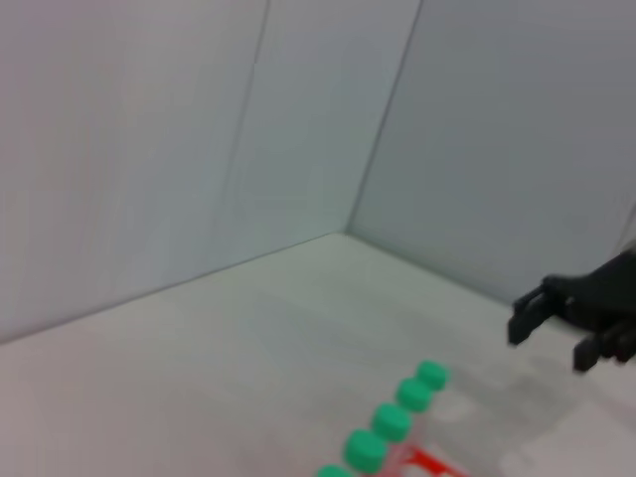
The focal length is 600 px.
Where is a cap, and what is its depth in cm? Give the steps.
Location: (390, 420)
Edges: (375, 413), (408, 431)
Span in the image = sqrt((408 - 375)^2 + (431 - 413)^2) = 38 px
True span ≈ 2.0 cm
Distance from the camera = focal length * true span / span in the image = 600 * 2.0 / 38 = 31.6 cm
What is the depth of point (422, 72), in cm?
92.9
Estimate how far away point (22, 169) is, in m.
0.440
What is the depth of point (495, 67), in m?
0.880
